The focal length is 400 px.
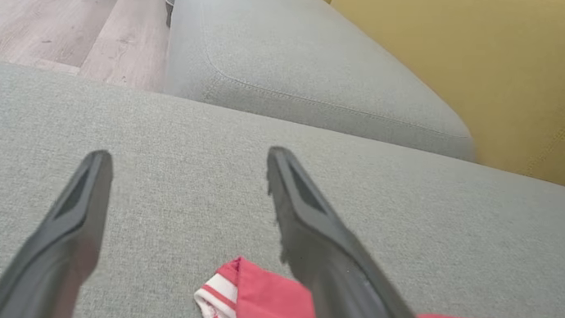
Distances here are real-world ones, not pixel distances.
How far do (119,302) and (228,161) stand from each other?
172 mm

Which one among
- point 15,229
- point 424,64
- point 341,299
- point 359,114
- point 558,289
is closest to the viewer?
point 341,299

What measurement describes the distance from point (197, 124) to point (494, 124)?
695 mm

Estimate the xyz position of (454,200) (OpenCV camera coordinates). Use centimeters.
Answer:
(17.2, 4.1, 46.2)

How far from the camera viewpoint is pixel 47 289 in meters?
0.060

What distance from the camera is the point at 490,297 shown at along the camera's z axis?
0.347 meters

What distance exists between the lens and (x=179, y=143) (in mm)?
357

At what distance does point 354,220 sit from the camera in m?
0.357

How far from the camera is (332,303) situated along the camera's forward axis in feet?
0.247

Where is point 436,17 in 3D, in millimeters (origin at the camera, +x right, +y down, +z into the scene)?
(387, -366, 1110)

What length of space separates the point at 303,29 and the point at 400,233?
69.1cm

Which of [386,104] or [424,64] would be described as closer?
[386,104]

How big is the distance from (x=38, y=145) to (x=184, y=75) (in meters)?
0.471

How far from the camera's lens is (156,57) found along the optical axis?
146.5 cm

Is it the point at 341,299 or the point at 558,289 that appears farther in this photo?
the point at 558,289

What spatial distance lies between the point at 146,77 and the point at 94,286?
1.190m

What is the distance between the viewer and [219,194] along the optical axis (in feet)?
1.045

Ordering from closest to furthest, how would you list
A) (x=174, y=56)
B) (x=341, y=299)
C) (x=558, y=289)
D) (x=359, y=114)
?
(x=341, y=299), (x=558, y=289), (x=359, y=114), (x=174, y=56)

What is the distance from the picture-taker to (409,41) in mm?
1179

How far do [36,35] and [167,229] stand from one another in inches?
52.20

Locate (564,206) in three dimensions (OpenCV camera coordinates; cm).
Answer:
(35.1, 5.8, 59.4)

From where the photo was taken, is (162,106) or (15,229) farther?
(162,106)

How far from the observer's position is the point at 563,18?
808 millimetres
